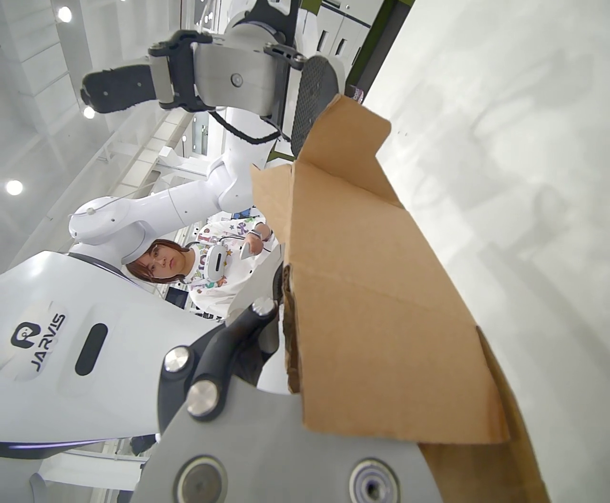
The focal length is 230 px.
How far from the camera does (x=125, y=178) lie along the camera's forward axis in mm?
4882

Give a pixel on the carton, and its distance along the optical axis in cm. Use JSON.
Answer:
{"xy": [377, 304], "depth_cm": 6.8}

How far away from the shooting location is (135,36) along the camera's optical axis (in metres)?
4.120

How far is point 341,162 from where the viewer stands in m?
0.122

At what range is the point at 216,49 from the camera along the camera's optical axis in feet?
0.458

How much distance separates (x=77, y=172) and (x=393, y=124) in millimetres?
5632

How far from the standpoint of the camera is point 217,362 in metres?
0.063

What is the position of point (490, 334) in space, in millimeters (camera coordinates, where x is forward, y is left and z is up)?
(187, -169, -84)

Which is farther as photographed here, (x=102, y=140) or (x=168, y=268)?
(x=102, y=140)

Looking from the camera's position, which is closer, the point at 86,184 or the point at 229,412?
the point at 229,412

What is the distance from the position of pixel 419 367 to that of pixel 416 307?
1.9 cm

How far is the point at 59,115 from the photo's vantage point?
3.411 meters

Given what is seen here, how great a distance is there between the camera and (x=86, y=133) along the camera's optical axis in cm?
391.8

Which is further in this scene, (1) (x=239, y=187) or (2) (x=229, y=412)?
(1) (x=239, y=187)

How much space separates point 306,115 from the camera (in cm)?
12.7

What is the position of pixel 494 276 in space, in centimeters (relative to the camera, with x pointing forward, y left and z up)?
(19.1, -17.5, -3.4)

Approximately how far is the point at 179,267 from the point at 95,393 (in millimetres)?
681

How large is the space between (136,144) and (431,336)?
22.214 ft
